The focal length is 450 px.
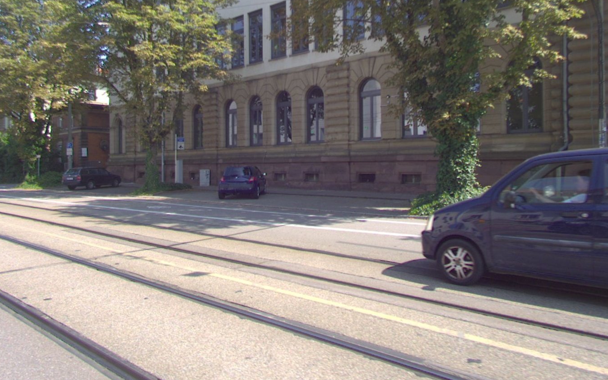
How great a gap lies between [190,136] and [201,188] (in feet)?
19.3

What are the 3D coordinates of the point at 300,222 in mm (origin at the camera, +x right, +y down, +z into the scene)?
(-86, 757, 11132)

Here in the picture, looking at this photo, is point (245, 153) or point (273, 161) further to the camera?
point (245, 153)

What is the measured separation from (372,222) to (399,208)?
354cm

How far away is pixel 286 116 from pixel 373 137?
5722 millimetres

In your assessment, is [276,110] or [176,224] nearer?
[176,224]

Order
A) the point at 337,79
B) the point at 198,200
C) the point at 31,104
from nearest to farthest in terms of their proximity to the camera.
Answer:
the point at 198,200, the point at 337,79, the point at 31,104

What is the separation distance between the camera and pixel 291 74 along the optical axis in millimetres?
24295

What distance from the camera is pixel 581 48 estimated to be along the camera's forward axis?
614 inches

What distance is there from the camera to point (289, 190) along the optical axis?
2279 centimetres

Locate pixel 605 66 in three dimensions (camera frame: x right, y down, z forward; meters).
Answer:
(9.62, -3.87, 14.78)

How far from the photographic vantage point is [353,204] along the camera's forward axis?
16.1 m

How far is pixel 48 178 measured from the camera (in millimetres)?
32639

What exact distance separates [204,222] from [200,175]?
18.2 m

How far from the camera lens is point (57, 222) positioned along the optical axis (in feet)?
35.6

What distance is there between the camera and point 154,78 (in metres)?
20.3

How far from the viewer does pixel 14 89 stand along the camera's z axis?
28.8 m

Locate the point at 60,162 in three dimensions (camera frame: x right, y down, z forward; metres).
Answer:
(-25.83, -2.78, 46.19)

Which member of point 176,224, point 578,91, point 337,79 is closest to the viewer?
point 176,224

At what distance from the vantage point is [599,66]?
48.0ft

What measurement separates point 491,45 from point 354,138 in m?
10.6

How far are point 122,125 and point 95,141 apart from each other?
8.22m
